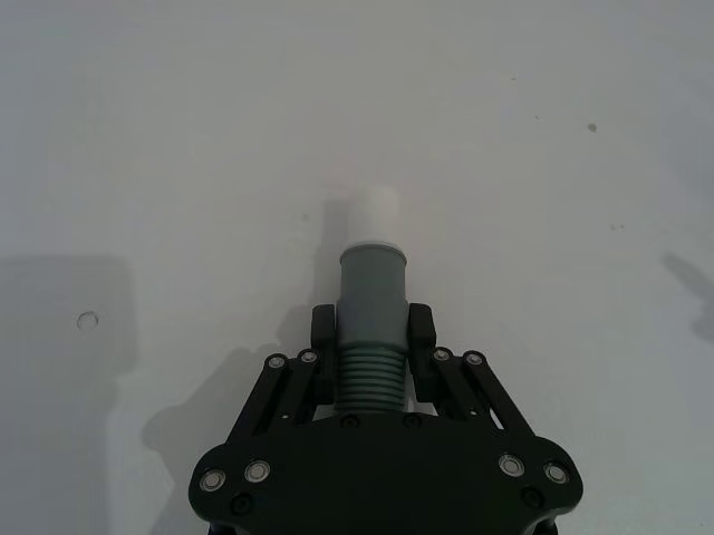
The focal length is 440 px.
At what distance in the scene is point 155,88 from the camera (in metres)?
0.181

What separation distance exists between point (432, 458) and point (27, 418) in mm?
116

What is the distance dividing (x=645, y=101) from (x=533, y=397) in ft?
0.598

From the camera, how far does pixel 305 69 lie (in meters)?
0.197

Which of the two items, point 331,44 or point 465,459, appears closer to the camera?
point 465,459

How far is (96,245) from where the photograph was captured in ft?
0.497

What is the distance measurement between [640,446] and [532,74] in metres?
0.178

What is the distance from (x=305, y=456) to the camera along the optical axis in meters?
0.093

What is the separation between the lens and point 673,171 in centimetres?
21.6

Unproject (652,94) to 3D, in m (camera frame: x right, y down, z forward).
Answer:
(0.162, -0.096, 0.237)

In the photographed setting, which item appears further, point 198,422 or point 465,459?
point 198,422

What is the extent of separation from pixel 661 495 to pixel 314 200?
6.33 inches

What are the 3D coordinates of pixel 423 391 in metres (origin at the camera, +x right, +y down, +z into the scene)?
(0.021, 0.038, 0.136)

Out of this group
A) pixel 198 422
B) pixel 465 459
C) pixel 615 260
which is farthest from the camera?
pixel 615 260

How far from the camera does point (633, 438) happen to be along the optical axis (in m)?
0.155

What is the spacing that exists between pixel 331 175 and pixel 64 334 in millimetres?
109

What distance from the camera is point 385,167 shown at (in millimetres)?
183

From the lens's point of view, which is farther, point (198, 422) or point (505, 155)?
point (505, 155)

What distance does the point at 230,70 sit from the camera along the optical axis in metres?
0.190

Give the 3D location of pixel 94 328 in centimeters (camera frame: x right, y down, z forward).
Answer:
(-8.5, 1.9, 14.1)

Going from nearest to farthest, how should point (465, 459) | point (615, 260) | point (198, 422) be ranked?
point (465, 459), point (198, 422), point (615, 260)

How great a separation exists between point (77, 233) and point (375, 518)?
13.7cm

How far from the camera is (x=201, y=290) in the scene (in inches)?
5.90
